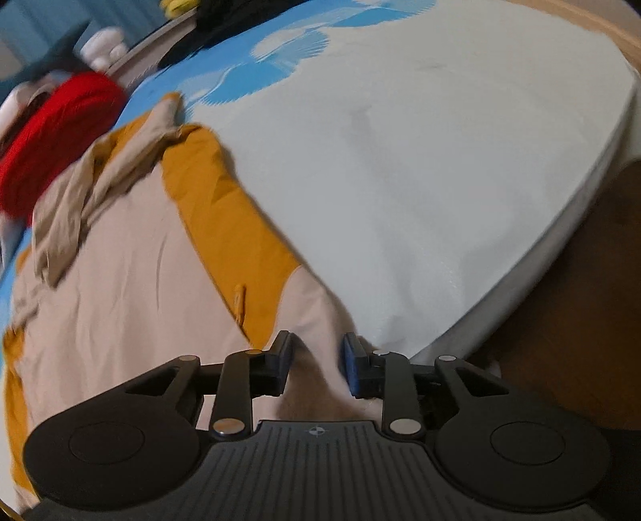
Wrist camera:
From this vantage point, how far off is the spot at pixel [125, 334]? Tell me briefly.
It's about 21.8 centimeters away.

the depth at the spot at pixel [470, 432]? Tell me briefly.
Somewhere near 5.1 centimeters.

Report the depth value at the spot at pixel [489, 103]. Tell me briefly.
It's roughly 22.1 centimeters from the lens.

